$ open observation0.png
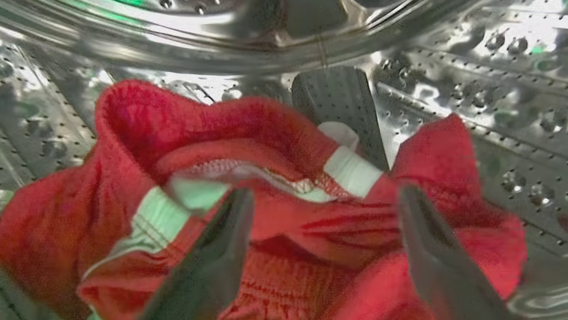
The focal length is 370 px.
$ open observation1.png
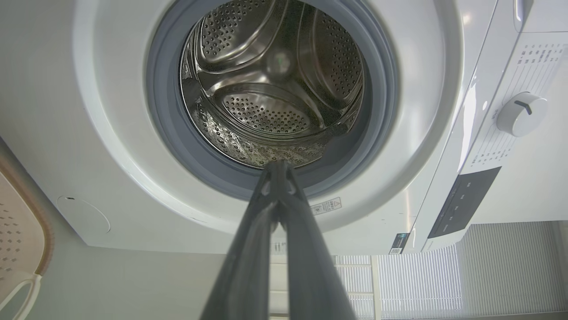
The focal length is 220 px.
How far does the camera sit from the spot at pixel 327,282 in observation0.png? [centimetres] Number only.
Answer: 13.6
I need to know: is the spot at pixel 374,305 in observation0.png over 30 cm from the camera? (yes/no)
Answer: No.
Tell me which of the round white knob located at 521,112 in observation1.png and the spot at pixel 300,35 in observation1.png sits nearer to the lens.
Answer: round white knob located at 521,112 in observation1.png
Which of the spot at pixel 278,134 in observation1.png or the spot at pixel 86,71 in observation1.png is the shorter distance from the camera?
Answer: spot at pixel 86,71 in observation1.png
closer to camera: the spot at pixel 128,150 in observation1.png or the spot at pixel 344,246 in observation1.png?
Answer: spot at pixel 128,150 in observation1.png
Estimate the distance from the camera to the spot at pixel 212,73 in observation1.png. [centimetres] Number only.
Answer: 65.7
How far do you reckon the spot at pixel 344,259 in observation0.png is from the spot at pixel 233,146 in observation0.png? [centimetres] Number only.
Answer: 6.9
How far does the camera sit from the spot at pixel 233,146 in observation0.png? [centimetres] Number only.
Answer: 16.7
